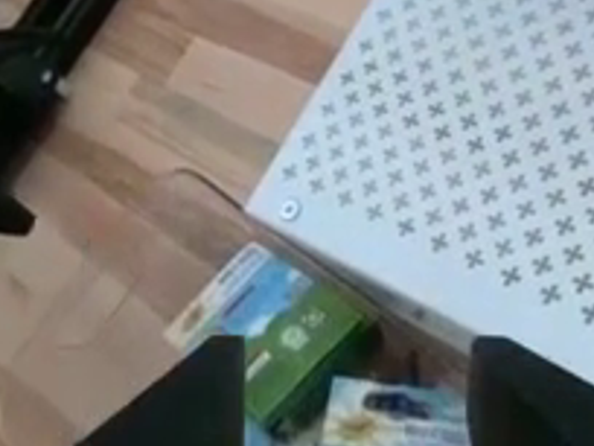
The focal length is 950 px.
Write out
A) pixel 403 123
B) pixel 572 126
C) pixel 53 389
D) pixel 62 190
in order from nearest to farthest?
1. pixel 572 126
2. pixel 403 123
3. pixel 53 389
4. pixel 62 190

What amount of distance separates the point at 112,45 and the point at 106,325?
0.780 ft

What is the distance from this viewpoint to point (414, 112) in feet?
1.27

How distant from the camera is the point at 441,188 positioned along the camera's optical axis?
1.200 feet

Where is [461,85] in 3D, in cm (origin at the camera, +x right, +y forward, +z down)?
(6.6, 38.1, -5.5)

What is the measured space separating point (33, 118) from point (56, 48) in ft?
0.19

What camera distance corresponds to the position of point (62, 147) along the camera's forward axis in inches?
28.17

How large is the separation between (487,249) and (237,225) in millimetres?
272

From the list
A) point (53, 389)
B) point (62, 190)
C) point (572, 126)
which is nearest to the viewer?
point (572, 126)

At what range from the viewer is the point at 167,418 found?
0.268 feet

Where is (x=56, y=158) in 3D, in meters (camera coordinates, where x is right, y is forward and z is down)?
(-0.184, 0.715, -0.049)

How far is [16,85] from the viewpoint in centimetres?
72.1

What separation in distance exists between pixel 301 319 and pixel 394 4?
0.533 feet

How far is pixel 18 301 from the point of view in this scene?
0.67m

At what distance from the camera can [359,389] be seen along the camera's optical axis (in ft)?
1.45

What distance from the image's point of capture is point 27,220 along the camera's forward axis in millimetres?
503

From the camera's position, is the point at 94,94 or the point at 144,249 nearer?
the point at 144,249

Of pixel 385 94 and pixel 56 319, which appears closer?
pixel 385 94

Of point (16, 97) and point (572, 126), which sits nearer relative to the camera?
point (572, 126)

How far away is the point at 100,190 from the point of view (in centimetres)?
67.4

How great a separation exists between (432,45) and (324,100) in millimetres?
52

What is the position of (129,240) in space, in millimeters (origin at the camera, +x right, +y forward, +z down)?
(-115, 639, 12)

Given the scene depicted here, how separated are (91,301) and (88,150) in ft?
0.42
